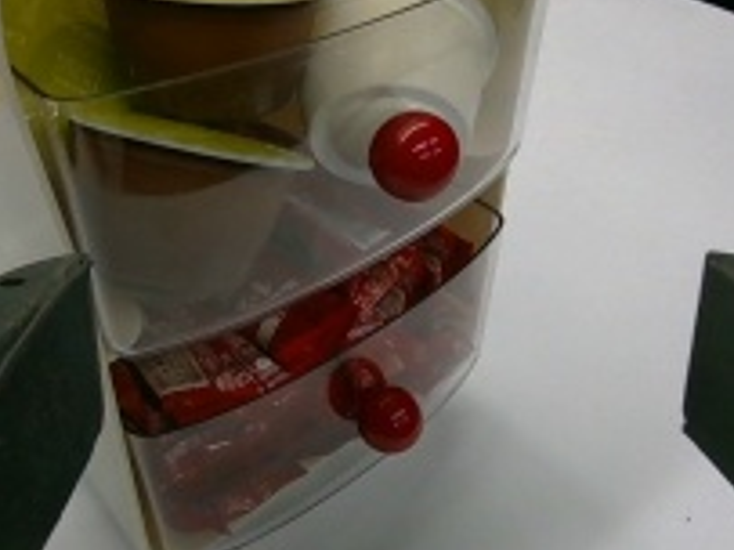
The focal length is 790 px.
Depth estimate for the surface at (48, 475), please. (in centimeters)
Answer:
approx. 8.1 cm
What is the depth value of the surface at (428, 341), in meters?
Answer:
approx. 0.228 m
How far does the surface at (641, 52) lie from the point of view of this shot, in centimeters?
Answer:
approx. 48.9 cm
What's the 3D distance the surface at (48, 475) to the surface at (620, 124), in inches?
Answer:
approx. 15.5 in
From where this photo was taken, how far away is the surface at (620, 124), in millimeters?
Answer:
approx. 423 mm
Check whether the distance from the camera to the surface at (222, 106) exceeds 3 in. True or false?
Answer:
true
